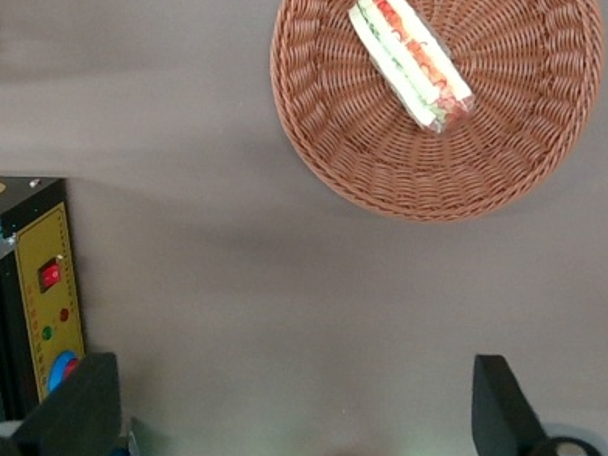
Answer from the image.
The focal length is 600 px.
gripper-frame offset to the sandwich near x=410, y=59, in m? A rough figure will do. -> 0.07 right, 0.09 up and 0.34 forward
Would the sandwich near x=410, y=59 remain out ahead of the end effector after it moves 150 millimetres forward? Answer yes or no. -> yes
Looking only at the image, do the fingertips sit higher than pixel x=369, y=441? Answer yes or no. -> yes
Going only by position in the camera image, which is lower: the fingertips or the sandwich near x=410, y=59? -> the fingertips
